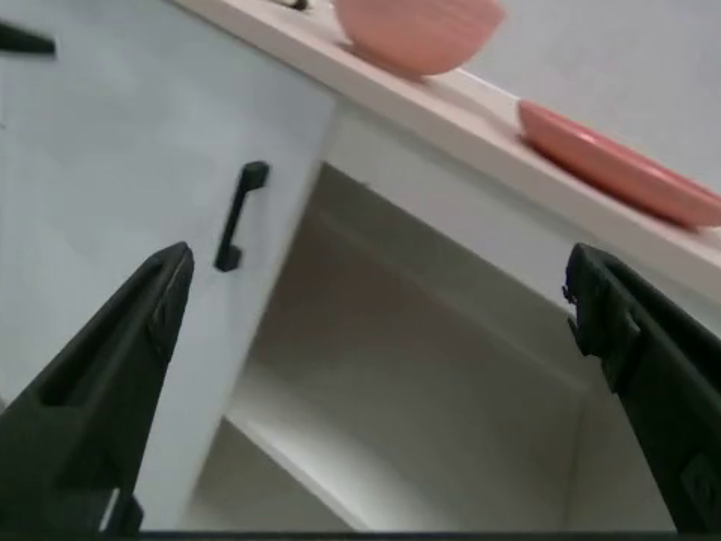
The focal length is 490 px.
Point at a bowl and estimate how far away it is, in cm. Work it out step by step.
Pixel: (416, 27)
Opposite edges: (350, 39), (488, 39)
Size in the image = 488 - 350 = 138 px
Real size ≈ 10.1 cm
Depth = focal length · real size / size in the image = 490 · 10.1 / 138 = 35.9 cm
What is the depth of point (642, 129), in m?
0.728
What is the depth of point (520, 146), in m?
0.306
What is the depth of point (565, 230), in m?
0.273
